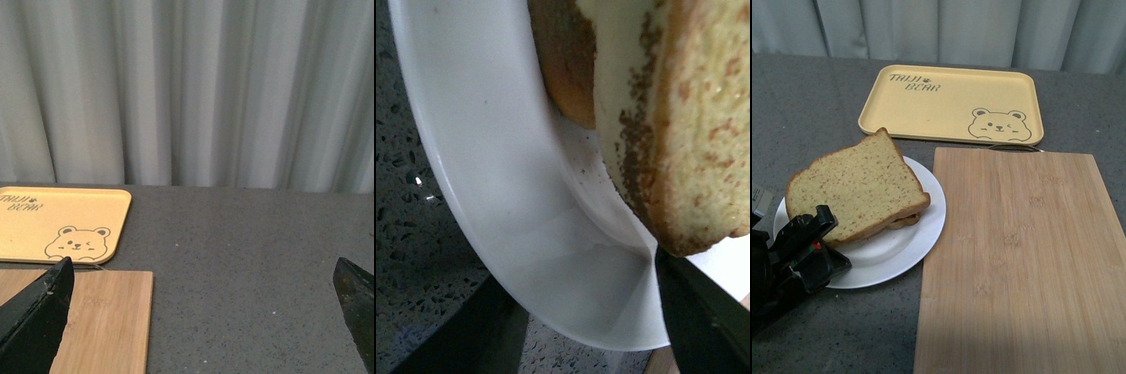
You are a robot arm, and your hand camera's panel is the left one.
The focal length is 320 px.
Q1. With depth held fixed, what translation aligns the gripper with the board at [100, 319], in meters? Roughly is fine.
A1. Left 0.10 m, down 0.26 m.

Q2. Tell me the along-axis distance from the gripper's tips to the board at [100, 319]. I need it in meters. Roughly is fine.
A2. 0.19 m.

